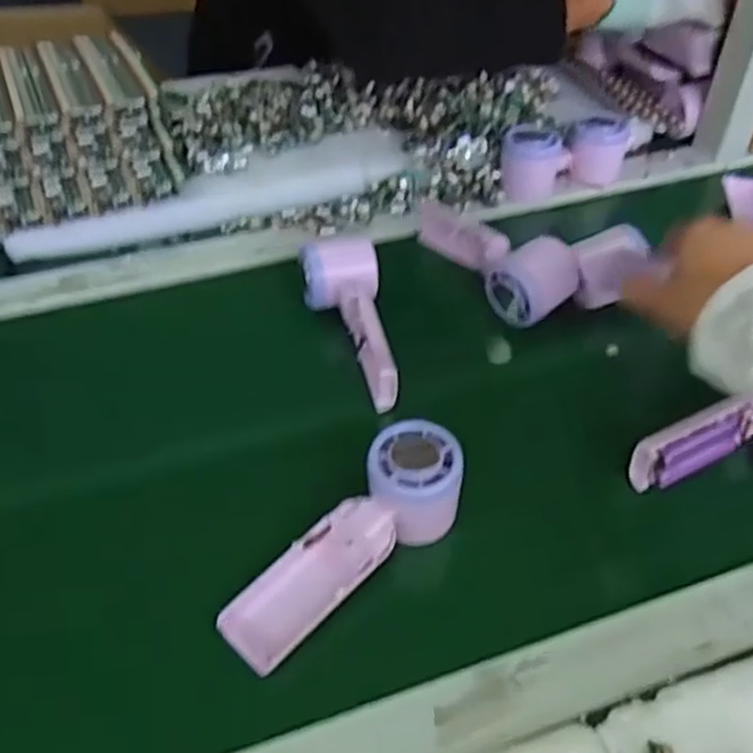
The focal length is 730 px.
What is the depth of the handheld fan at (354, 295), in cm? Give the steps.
Edge pixels: (346, 237), (378, 413)
Real size ≈ 13.7 cm
Apparent size = √((378 − 346)² + (413 − 237)²) = 179 px
Distance = focal length × real size ÷ apparent size = 730 × 13.7 ÷ 179 = 55.9 cm
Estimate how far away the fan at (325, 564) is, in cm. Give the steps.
Edge pixels: (454, 435), (249, 668)
Real size ≈ 18.3 cm
Apparent size = √((454 − 249)² + (668 − 435)²) = 310 px
Distance = focal length × real size ÷ apparent size = 730 × 18.3 ÷ 310 = 43.1 cm
